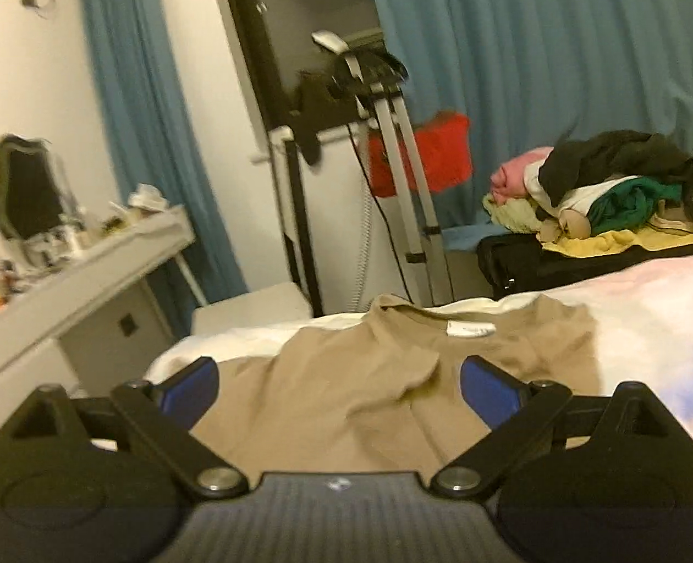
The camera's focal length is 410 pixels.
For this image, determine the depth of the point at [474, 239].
Depth: 121.1cm.
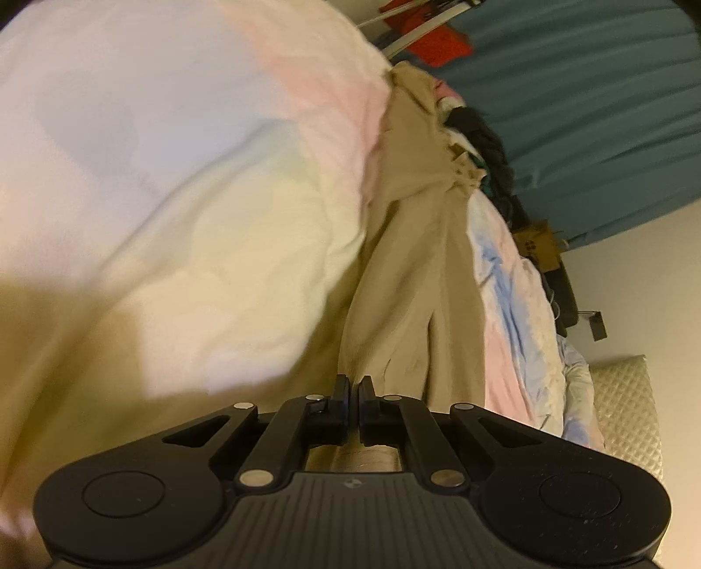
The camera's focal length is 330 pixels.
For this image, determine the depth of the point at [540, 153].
Depth: 137.3cm.
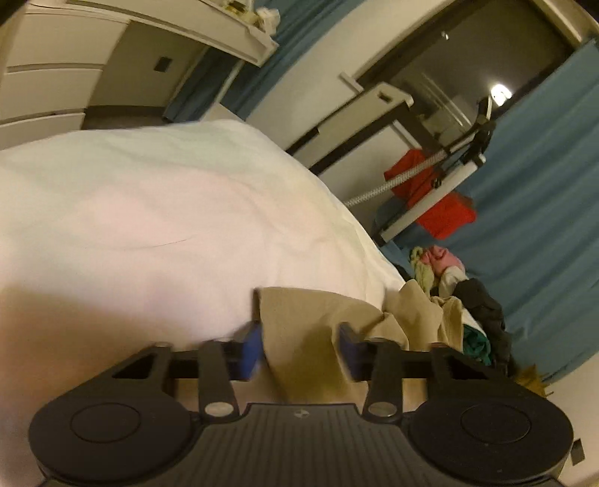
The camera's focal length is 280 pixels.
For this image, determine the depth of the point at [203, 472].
Depth: 4.0cm.
